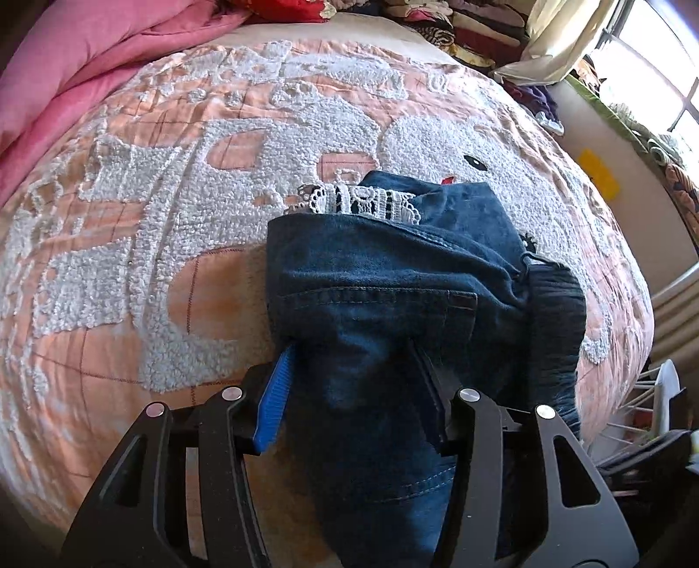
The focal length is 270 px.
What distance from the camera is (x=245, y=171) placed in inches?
7.12

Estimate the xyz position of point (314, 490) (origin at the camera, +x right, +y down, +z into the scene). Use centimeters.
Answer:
(-1.5, 9.2, 9.0)

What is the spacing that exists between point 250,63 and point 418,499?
502 mm

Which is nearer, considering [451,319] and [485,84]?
[451,319]

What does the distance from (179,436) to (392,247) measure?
11.1 cm

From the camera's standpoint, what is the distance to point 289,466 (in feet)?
0.350

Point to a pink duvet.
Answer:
(88, 57)

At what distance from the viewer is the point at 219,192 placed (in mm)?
168

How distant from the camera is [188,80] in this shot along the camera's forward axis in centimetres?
24.1

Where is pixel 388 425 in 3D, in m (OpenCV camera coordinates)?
(0.015, 0.057, 0.093)

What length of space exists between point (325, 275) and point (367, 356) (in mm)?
35

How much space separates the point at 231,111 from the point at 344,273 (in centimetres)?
22.7

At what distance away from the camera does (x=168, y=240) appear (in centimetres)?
14.4

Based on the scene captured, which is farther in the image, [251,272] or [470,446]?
[251,272]

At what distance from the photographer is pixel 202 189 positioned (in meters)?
0.167

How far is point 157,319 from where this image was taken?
0.120 meters

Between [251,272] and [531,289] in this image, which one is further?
[251,272]

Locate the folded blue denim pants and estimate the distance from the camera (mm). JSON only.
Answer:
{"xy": [393, 279], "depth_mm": 106}

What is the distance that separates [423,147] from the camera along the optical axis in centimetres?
24.3
